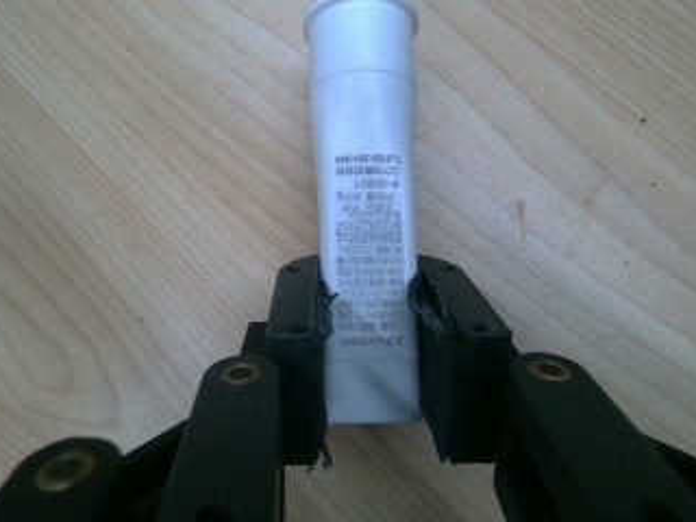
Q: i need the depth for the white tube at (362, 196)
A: about 77 mm
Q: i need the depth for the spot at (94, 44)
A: about 121 mm
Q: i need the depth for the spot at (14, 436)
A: about 104 mm
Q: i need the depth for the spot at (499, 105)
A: about 124 mm
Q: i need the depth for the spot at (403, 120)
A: about 81 mm
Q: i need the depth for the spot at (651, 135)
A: about 124 mm
